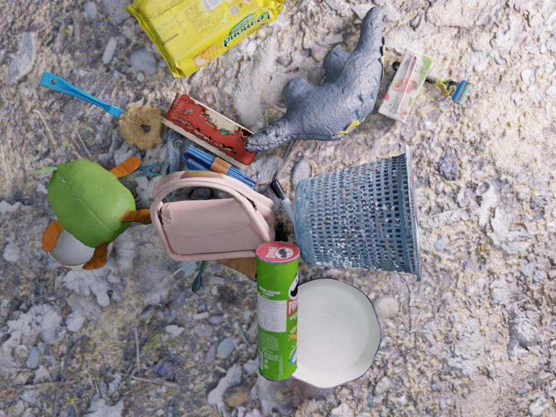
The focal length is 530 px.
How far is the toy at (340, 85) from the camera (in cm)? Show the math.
Edges: (244, 147), (382, 23)
True size ≈ 32.0 cm
Size in the image = √((382 − 244)² + (147 − 23)²) = 186 px
Distance from the camera = focal length × true size / size in the image = 530 × 32.0 / 186 = 91.2 cm
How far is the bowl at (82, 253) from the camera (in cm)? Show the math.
Edges: (57, 238), (111, 252)
True size ≈ 10.0 cm
Size in the image = √((111 − 57)² + (252 − 238)²) = 56 px
Distance from the camera = focal length × true size / size in the image = 530 × 10.0 / 56 = 94.6 cm
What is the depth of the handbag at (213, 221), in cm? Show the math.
Edges: (150, 215), (274, 215)
True size ≈ 20.0 cm
Size in the image = 274 − 150 = 124 px
Distance from the camera = focal length × true size / size in the image = 530 × 20.0 / 124 = 85.5 cm
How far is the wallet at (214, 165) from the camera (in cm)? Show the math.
Edges: (183, 154), (255, 187)
True size ≈ 13.9 cm
Size in the image = √((255 − 183)² + (187 − 154)²) = 79 px
Distance from the camera = focal length × true size / size in the image = 530 × 13.9 / 79 = 93.3 cm
